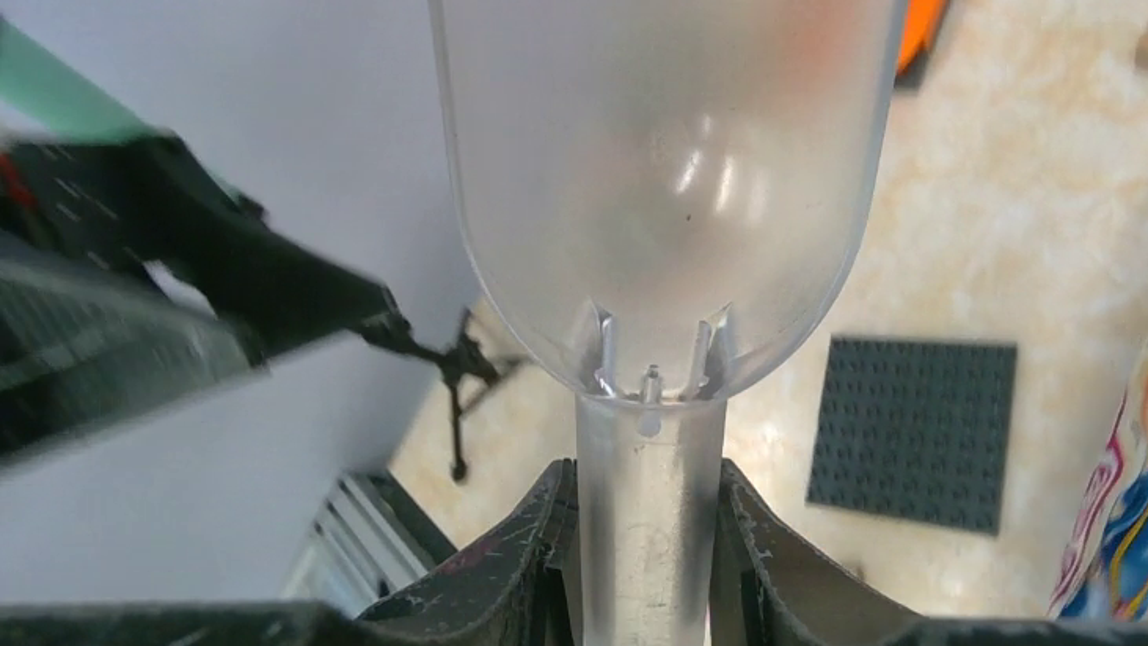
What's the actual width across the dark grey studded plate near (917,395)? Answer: 12.5 cm
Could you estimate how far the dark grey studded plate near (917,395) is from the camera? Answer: 46.9 cm
